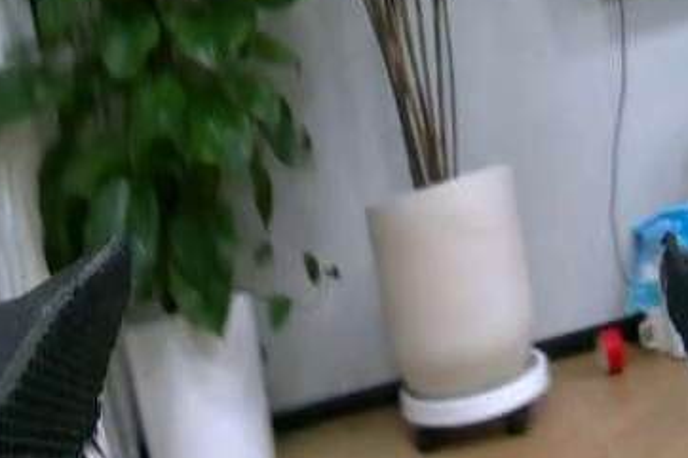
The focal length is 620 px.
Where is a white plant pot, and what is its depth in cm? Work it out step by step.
Position in the image: (202, 392)
Edges: (141, 422), (265, 394)
Apparent size = √((265 − 141)² + (422 − 394)²) = 127 px
True size ≈ 35.0 cm
Distance = focal length × true size / apparent size = 620 × 35.0 / 127 = 170.9 cm
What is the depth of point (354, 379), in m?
2.126
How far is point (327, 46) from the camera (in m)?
2.081
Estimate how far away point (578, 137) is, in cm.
195.4
